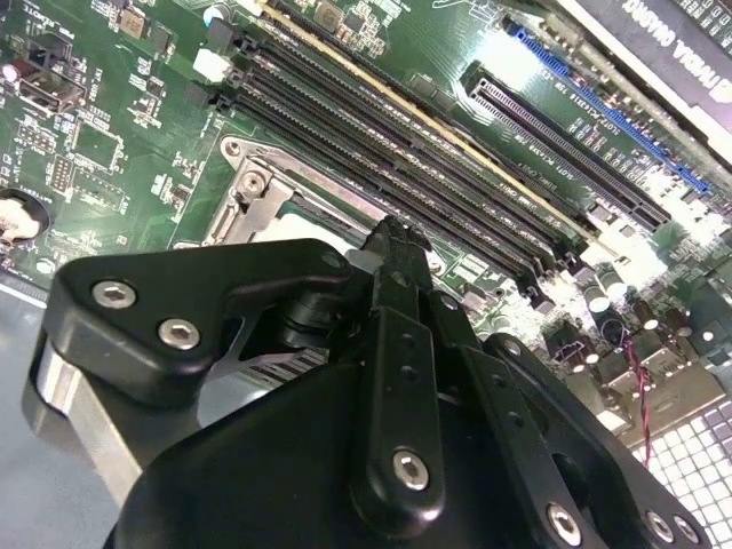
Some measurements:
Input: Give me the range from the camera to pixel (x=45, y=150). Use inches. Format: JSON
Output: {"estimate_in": 6.9}
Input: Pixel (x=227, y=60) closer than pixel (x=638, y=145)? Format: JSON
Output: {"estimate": true}
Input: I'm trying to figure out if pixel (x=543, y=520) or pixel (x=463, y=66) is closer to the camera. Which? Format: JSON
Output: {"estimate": "pixel (x=543, y=520)"}
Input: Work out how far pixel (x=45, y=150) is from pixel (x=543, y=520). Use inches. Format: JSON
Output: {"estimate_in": 8.0}
